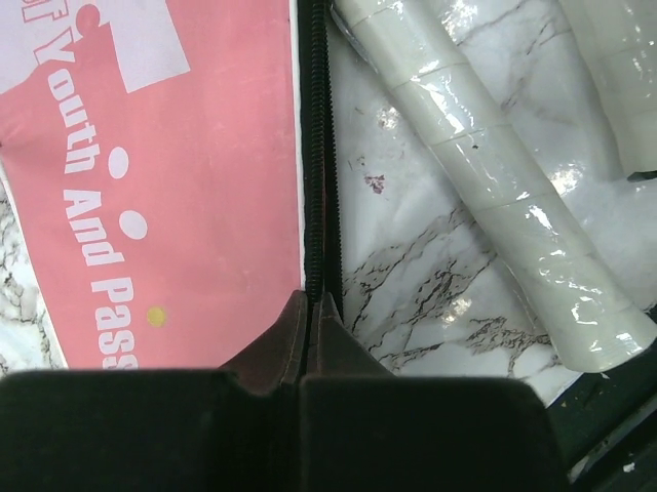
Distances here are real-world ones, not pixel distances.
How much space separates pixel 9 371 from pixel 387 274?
206mm

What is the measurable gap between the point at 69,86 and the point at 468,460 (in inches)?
7.79

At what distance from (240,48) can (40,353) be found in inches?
7.14

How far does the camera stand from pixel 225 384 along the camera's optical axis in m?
0.039

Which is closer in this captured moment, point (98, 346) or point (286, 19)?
point (286, 19)

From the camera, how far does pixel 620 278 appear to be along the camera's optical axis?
0.479 ft

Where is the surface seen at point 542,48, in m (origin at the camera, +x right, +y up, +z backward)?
(0.074, 0.071, -0.140)

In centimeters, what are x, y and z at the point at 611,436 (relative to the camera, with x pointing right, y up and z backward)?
(11.2, -7.4, -16.0)

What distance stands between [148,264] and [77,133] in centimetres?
6.2

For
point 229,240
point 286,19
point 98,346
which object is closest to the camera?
point 286,19

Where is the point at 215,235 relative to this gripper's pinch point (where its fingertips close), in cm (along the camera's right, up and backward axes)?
(-4.1, 2.5, -1.5)

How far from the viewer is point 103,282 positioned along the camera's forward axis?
0.179m

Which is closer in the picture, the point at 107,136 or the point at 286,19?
the point at 286,19

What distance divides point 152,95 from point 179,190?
0.038 m

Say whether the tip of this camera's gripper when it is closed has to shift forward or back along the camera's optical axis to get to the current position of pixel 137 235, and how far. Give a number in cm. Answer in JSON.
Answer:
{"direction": "forward", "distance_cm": 2.3}

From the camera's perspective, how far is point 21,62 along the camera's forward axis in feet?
0.549

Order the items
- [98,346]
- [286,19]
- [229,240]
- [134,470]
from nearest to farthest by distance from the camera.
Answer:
1. [134,470]
2. [286,19]
3. [229,240]
4. [98,346]

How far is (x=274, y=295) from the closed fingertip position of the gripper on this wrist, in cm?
2.0

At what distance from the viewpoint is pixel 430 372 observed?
16.5 cm

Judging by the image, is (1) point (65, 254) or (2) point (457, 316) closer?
(2) point (457, 316)

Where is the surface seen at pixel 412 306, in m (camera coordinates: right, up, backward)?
(0.033, -0.023, -0.162)

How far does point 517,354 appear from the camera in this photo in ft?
0.515

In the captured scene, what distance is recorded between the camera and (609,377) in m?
0.157

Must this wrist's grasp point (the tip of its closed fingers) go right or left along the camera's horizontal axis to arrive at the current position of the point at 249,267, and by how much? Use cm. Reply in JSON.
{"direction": "left", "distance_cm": 2.6}

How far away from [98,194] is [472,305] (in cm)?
16.3

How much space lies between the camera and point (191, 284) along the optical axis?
17.0 cm

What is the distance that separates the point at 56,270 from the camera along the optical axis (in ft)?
0.600
